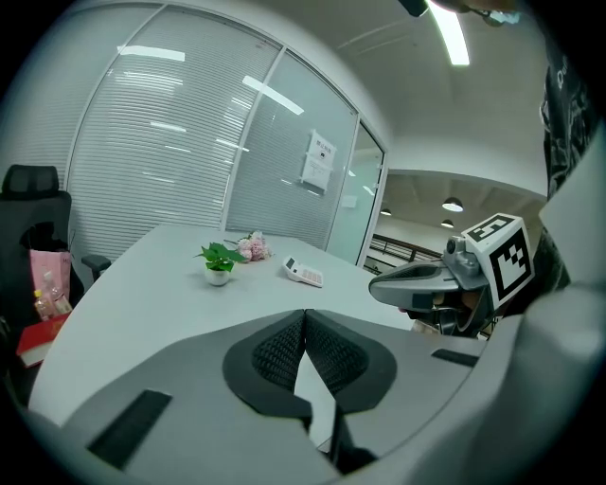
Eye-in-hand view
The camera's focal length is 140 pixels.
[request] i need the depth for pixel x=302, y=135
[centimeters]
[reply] It's roughly 104.7 centimeters from the lens.
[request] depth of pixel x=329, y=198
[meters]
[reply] 1.457 meters, roughly.
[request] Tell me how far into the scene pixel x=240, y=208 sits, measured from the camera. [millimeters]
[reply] The depth is 933 millimeters.
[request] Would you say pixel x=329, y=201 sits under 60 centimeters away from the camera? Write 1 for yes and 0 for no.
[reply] 0
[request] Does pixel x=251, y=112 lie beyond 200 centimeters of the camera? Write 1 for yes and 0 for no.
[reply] 0
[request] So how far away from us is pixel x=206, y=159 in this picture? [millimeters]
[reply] It's 699 millimeters away.
